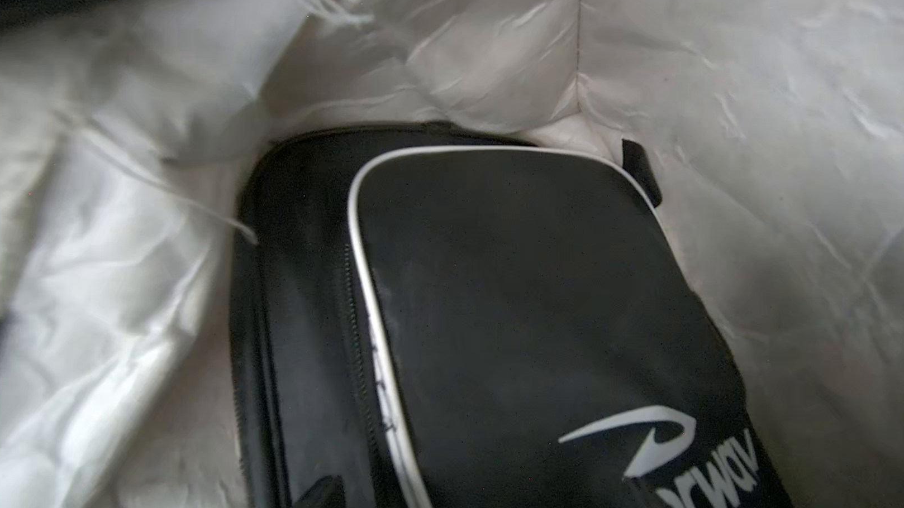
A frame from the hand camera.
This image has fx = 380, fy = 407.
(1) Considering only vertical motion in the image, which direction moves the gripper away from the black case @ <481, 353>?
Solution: down
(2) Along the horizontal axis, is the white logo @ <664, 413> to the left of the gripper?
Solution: no
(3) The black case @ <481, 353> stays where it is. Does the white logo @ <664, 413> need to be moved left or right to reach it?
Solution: left
